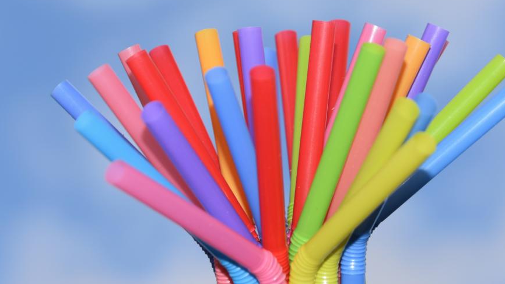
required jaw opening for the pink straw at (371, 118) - 0.5 cm
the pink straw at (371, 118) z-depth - 28.7 cm
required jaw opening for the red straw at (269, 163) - 0.5 cm
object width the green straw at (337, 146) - 0.5 cm
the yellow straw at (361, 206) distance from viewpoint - 26.8 cm
